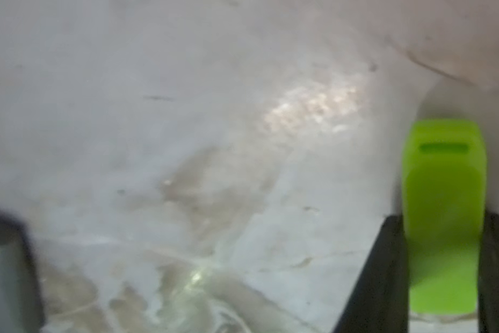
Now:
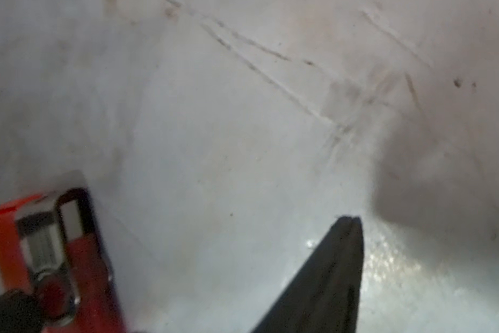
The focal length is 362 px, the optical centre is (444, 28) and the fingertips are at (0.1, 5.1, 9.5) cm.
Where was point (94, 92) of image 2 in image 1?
out of view
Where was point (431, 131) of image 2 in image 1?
out of view
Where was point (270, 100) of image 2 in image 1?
out of view
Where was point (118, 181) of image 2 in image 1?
out of view
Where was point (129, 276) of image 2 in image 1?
out of view
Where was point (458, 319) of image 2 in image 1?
[341, 154]
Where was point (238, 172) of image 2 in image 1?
[5, 11]
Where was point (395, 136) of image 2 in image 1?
out of view
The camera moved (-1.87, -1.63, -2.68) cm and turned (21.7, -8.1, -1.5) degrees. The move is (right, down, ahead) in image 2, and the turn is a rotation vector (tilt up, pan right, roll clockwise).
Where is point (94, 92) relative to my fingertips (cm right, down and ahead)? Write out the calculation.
Match in image 1: out of view, so can't triangulate
Estimated depth ≈ 12.0 cm
Right of the camera = (x - centre x) * depth / focal length = (94 - 444) * 12.0 / 362 = -11.6 cm
Down from the camera = (y - centre y) * depth / focal length = (92 - 28) * 12.0 / 362 = 2.1 cm
From the fingertips = (right, down, depth) - fingertips = (-11.6, 2.1, 12.0) - (0.1, 5.1, 9.5) = (-11.7, -3.0, 2.5) cm
Is that point where the fingertips would close? no
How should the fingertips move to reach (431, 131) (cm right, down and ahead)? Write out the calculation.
Match in image 1: out of view, so can't triangulate
Estimated depth ≈ 10.1 cm
Right of the camera ≈ -0.4 cm
Down from the camera ≈ 2.7 cm
From the fingertips = (right, down, depth) - fingertips = (-0.4, 2.7, 10.1) - (0.1, 5.1, 9.5) = (-0.5, -2.4, 0.6) cm
Is that point where the fingertips would close? no
